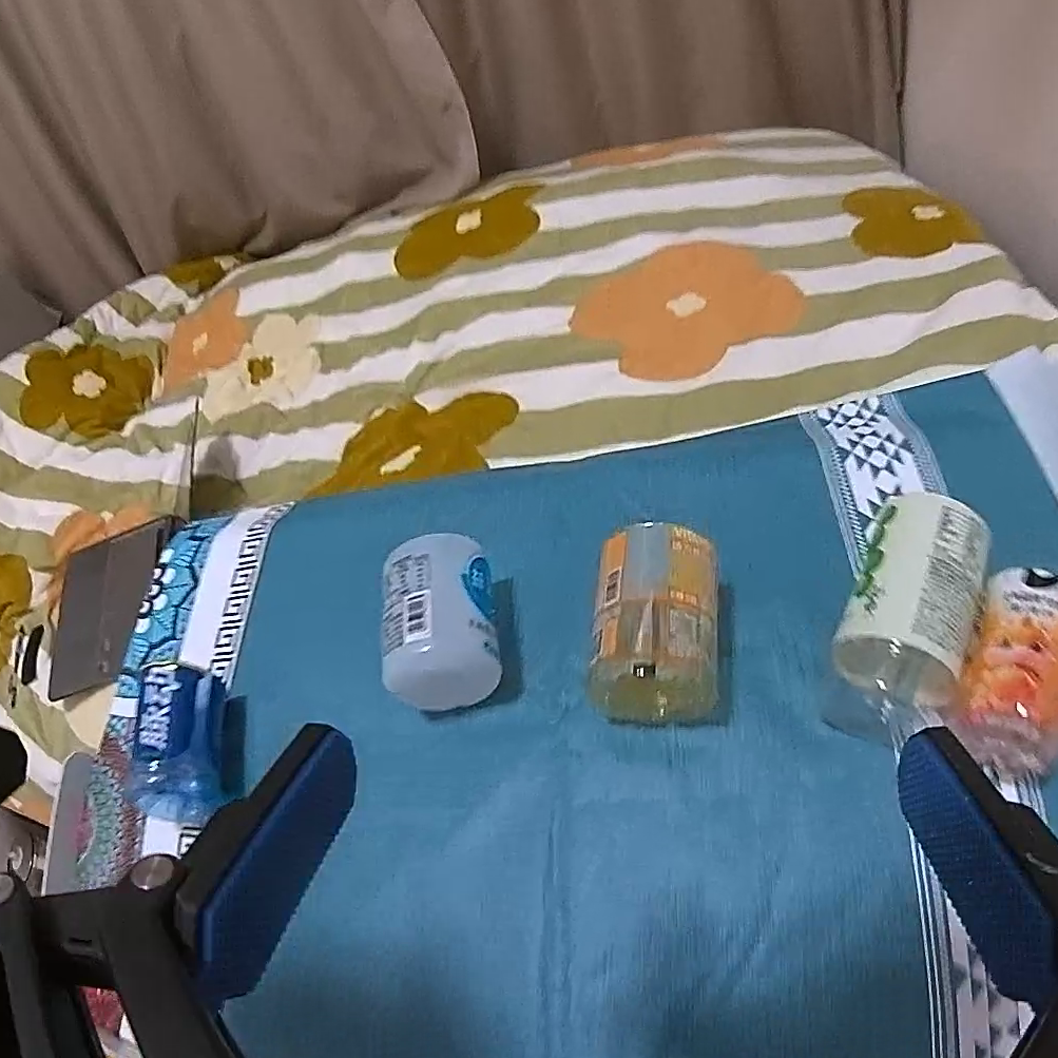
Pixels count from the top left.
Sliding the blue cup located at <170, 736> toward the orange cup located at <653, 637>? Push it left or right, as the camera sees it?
Right

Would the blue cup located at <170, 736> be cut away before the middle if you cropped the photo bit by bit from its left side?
Yes

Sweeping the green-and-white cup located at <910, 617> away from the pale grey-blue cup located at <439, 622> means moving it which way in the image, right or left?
Right

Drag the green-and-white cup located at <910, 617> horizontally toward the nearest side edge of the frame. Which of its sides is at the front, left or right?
Right

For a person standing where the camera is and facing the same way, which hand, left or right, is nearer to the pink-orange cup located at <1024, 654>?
Right

